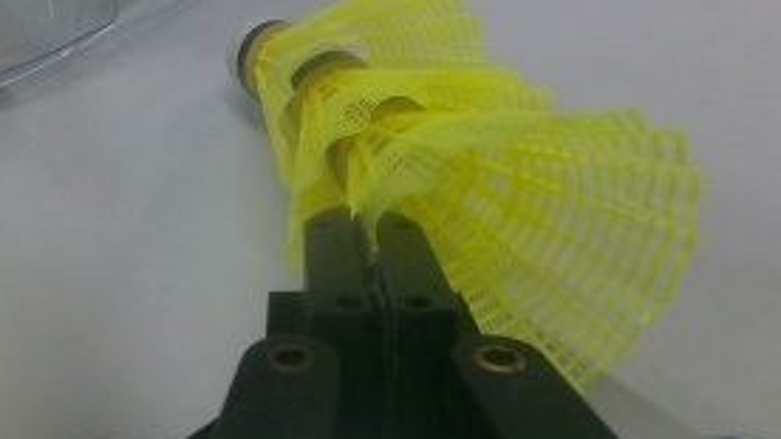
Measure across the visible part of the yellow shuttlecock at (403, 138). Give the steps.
Real span ≈ 13.0 cm
Endpoints: (239, 65), (684, 263)
Apparent span = sqrt((684 - 239)^2 + (263 - 65)^2) = 487 px
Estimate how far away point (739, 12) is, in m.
0.20
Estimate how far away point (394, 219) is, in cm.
11.5
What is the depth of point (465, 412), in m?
0.07
